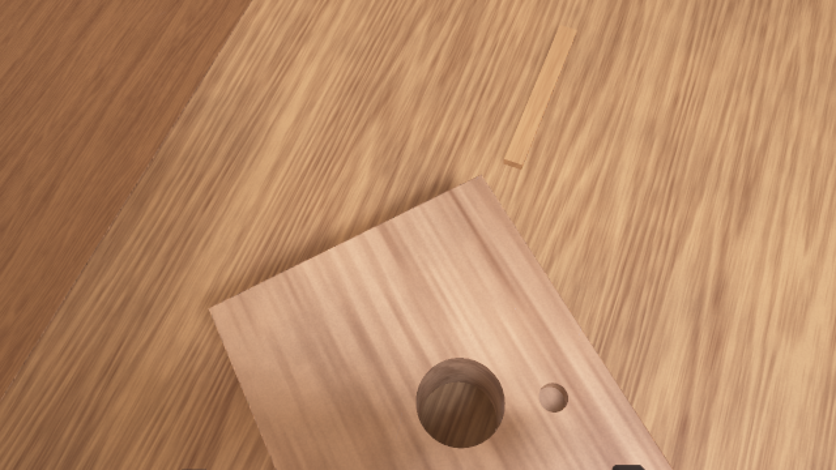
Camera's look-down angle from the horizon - 66°
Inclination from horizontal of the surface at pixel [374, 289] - 0°
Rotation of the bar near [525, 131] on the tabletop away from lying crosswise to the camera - 67°
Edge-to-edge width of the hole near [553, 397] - 0.010 m
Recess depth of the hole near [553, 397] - 0.007 m
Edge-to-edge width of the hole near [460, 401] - 0.031 m
